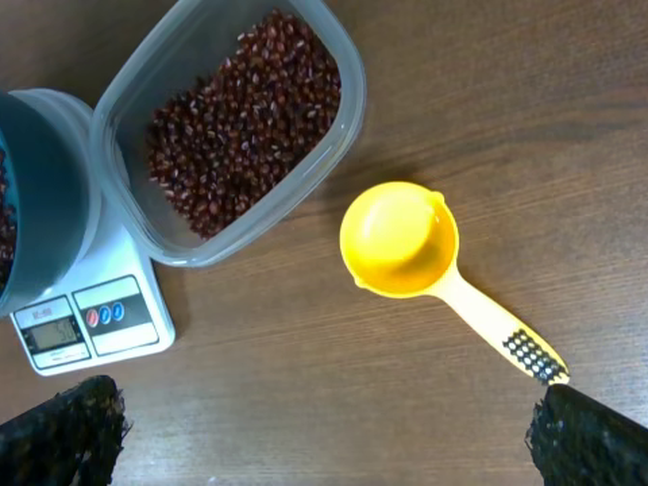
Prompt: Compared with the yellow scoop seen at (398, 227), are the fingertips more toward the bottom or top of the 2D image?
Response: Bottom

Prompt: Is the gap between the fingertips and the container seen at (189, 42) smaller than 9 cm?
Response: Nope

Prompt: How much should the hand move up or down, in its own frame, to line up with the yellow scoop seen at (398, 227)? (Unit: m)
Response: Down by 0.026 m

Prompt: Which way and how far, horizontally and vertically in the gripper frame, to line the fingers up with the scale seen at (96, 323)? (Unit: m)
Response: Left by 0.187 m / down by 0.128 m

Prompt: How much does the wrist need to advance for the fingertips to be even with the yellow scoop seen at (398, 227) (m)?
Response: ~0.162 m

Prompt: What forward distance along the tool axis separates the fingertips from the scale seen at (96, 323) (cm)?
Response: ~21.2 cm

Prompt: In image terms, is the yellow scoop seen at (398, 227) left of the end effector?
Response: Nope

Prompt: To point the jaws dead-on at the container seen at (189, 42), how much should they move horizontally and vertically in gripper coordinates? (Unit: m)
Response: Left by 0.081 m / up by 0.072 m

